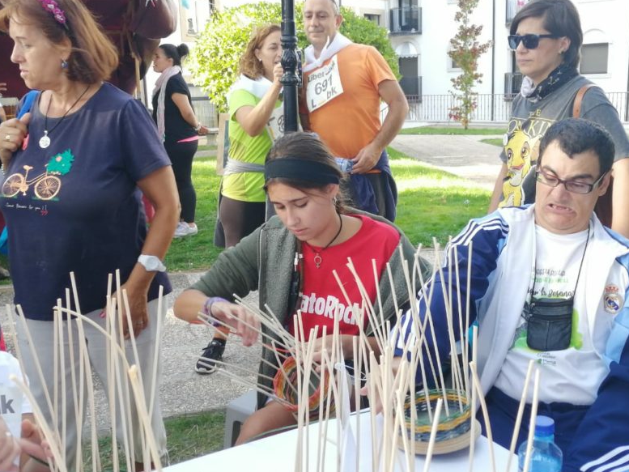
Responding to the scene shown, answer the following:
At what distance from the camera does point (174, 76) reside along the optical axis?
646 centimetres

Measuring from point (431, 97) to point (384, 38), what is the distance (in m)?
14.0

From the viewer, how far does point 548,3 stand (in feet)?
8.58

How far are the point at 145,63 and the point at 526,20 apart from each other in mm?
3363

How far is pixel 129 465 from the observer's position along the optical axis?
1.35 meters

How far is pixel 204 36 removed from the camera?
43.8 ft

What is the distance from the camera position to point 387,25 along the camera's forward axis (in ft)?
99.2

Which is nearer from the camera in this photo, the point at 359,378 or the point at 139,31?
the point at 359,378

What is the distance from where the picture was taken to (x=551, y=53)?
264 cm

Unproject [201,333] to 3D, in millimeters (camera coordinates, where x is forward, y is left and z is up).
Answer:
(4440, 701, -604)

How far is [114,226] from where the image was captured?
7.53 feet

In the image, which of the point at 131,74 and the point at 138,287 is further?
the point at 131,74

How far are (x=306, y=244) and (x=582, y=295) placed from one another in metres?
0.86

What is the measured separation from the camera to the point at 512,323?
6.19 feet

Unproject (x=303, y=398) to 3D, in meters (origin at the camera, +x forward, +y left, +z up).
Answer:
(1.27, 0.02, -0.29)

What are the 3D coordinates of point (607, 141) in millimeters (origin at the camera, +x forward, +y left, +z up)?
(1953, -829, 268)

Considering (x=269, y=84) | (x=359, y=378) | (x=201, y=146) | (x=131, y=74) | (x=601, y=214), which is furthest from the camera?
(x=201, y=146)

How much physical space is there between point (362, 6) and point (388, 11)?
1710mm

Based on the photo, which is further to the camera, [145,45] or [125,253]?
[145,45]

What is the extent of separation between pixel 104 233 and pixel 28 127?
1.40ft

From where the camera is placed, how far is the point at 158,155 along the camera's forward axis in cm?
228

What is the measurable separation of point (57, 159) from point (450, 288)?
50.4 inches

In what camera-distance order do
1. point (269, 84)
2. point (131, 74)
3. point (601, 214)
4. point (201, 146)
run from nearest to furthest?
1. point (601, 214)
2. point (269, 84)
3. point (131, 74)
4. point (201, 146)
